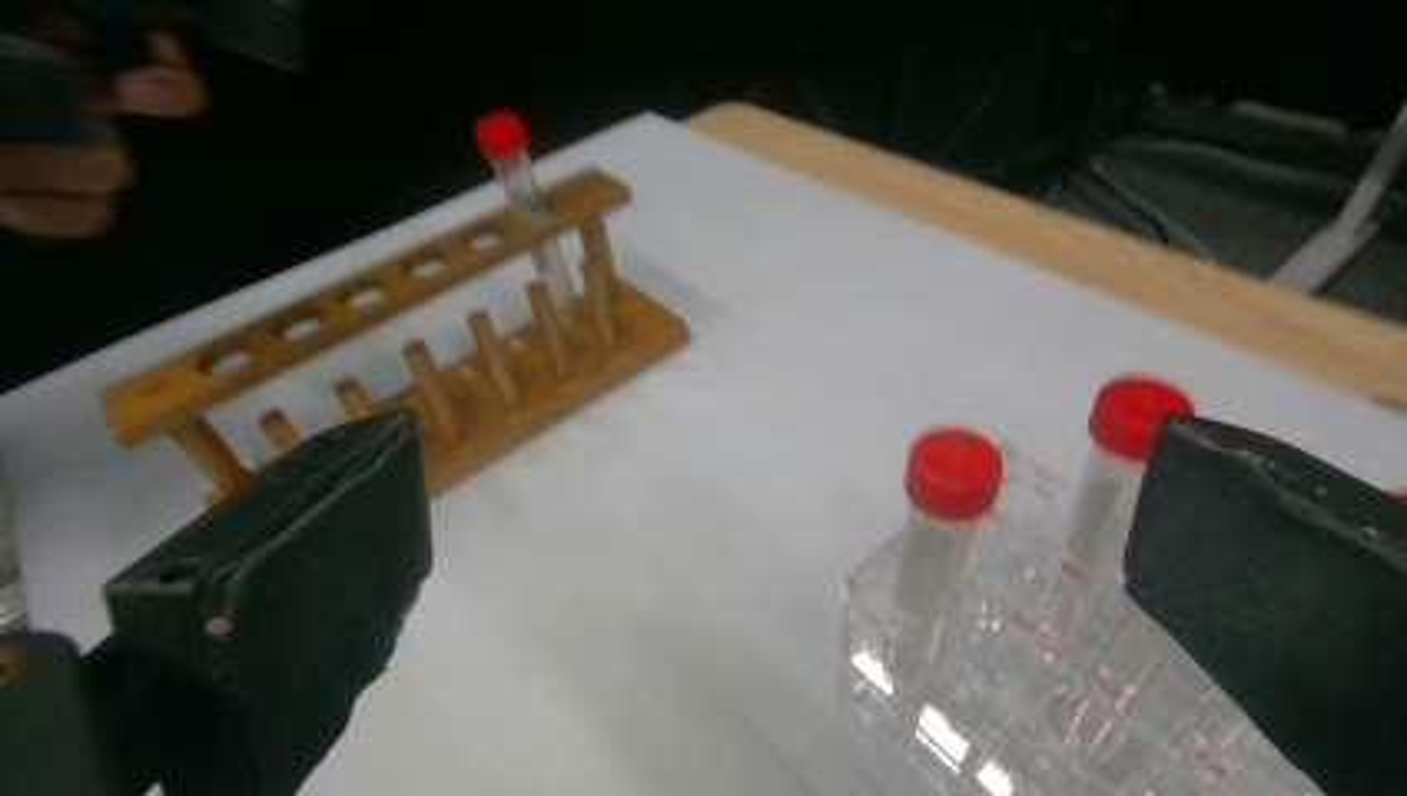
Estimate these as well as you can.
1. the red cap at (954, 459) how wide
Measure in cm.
2.0 centimeters
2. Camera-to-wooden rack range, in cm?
36.1 centimeters
